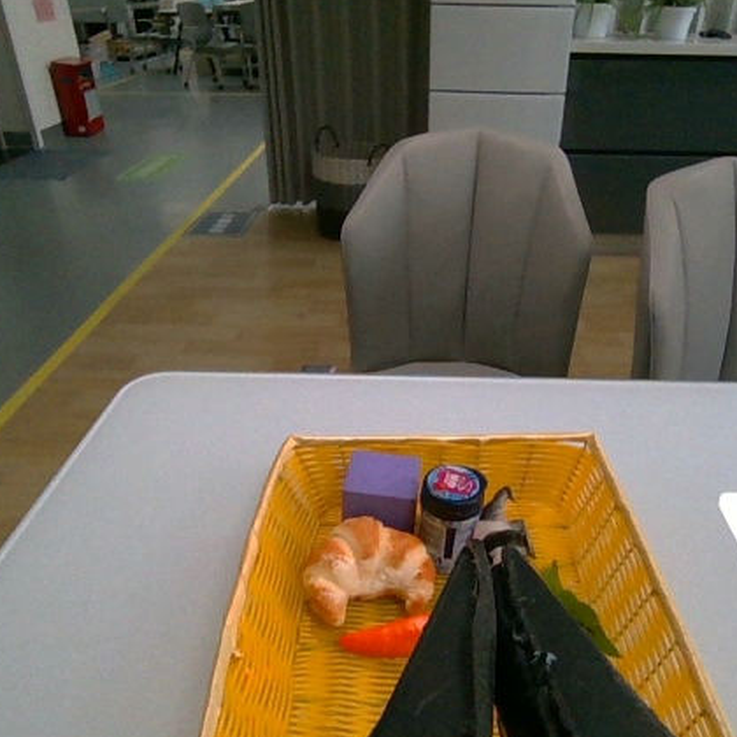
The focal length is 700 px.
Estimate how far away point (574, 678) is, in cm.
7.2
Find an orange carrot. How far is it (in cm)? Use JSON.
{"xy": [393, 639], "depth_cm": 48.0}
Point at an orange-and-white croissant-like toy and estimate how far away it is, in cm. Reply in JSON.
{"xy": [365, 560], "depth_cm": 51.3}
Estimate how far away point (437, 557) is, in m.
0.543
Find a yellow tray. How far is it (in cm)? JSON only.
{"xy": [295, 702], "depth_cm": 45.4}
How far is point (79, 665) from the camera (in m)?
0.495
